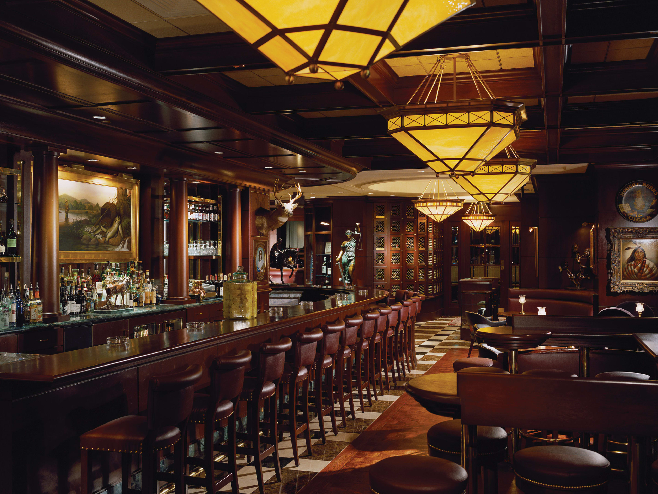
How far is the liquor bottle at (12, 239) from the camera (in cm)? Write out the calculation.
Edges: (11, 218), (11, 255)
Real size ~ 34.7 cm
Size in pixels = 255 - 218 = 37 px
Focal length ~ 570 px
Depth = focal length * real size / size in pixels = 570 * 34.7 / 37 = 534.6 cm
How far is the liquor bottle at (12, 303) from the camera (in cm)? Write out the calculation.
Edges: (11, 283), (13, 327)
Real size ~ 38.9 cm
Size in pixels = sqrt((13 - 11)**2 + (327 - 283)**2) = 44 px
Depth = focal length * real size / size in pixels = 570 * 38.9 / 44 = 503.9 cm
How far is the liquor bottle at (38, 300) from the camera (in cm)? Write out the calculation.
Edges: (36, 282), (40, 322)
Real size ~ 36.3 cm
Size in pixels = sqrt((40 - 36)**2 + (322 - 282)**2) = 40 px
Depth = focal length * real size / size in pixels = 570 * 36.3 / 40 = 517.3 cm
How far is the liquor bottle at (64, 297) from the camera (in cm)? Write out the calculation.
Edges: (63, 283), (64, 315)
Real size ~ 32.4 cm
Size in pixels = sqrt((64 - 63)**2 + (315 - 283)**2) = 32 px
Depth = focal length * real size / size in pixels = 570 * 32.4 / 32 = 577.1 cm
